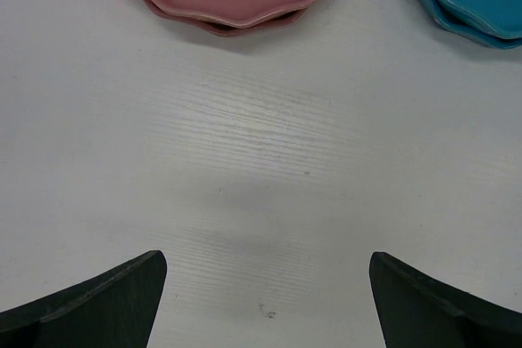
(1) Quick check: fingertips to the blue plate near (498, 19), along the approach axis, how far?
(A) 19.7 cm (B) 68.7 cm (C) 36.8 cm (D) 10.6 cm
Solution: (A)
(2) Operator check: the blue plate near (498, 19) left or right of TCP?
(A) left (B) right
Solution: (B)
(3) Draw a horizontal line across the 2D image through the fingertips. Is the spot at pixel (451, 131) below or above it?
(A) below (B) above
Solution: (B)
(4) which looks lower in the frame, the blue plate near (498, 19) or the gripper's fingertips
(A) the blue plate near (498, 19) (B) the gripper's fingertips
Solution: (B)
